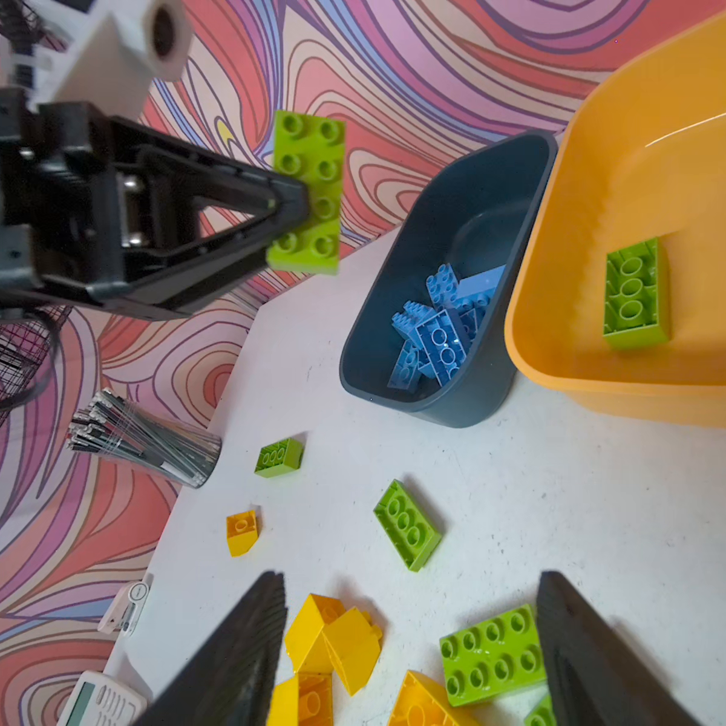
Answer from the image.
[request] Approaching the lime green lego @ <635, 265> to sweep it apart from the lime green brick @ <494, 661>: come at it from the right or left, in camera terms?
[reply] Left
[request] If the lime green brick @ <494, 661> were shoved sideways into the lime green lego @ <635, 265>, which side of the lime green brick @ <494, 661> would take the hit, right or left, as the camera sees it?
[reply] Right
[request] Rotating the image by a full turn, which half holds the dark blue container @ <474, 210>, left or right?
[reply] Right
